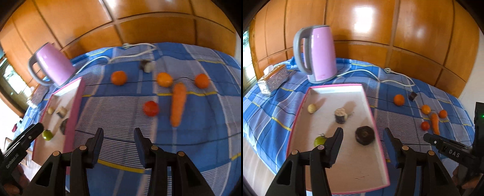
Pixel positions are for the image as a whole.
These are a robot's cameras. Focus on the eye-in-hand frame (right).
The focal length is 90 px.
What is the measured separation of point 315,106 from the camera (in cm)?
23.6

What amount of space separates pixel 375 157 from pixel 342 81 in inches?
11.57

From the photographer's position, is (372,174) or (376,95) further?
(376,95)

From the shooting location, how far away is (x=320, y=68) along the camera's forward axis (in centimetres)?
31.4

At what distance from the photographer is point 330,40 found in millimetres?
279

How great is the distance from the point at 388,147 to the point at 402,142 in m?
0.142

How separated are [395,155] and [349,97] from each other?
0.816 ft

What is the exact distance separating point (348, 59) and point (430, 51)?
0.503 meters

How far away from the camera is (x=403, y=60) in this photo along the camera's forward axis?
0.454m

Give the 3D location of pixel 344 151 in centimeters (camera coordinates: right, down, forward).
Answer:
(-3.8, 9.6, 17.4)

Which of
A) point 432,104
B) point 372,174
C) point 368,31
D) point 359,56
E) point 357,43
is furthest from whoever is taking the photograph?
point 359,56

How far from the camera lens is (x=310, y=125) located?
0.206 m

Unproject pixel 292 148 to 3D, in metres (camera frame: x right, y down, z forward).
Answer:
(-0.150, 0.093, 0.139)

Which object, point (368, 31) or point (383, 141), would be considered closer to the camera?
point (383, 141)

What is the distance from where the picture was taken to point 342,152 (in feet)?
0.559

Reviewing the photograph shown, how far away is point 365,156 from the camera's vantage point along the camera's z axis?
16.9cm

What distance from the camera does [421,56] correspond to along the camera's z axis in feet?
1.342
